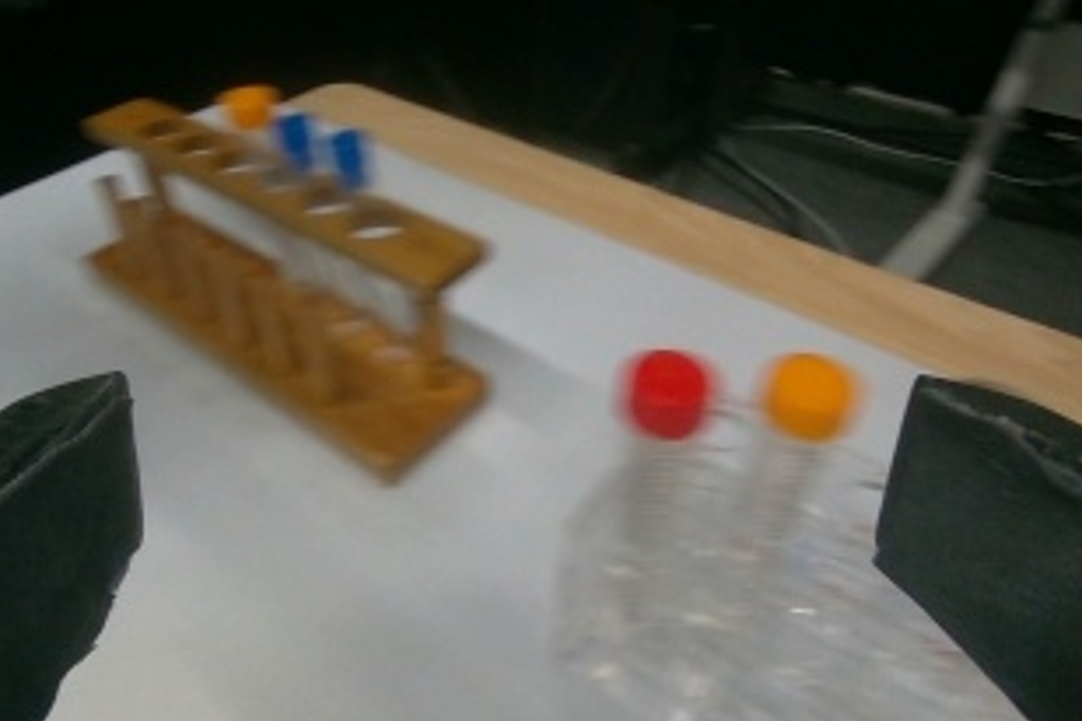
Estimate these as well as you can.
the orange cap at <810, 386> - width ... 2 cm
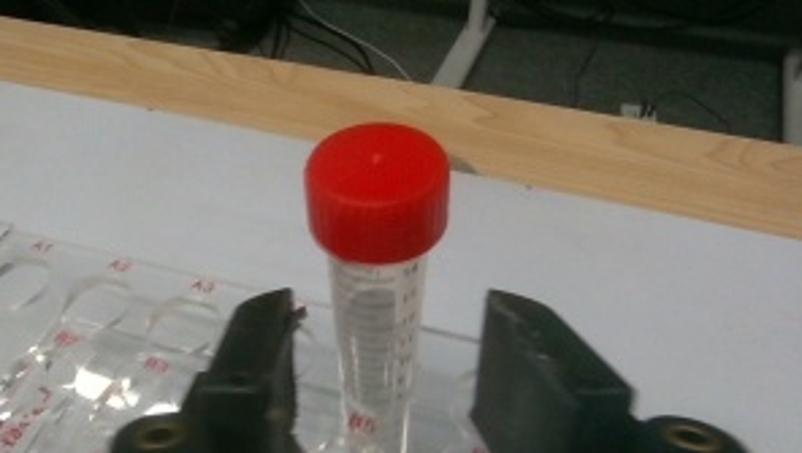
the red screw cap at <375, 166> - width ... 2 cm
